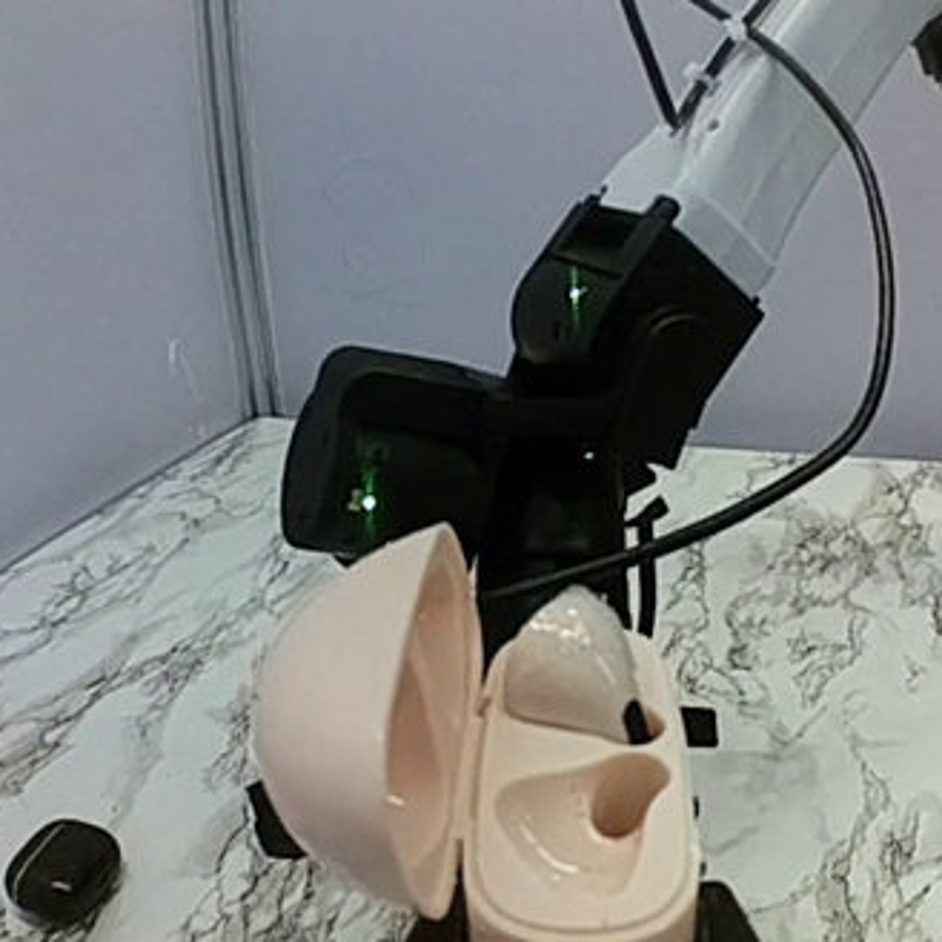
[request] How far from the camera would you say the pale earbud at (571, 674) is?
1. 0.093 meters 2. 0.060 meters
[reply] 1
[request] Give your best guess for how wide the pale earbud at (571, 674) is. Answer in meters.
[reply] 0.013 meters
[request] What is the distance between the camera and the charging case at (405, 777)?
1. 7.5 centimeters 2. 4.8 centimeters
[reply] 1
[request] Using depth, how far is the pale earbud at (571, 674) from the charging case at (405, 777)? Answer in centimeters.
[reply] 2.3 centimeters
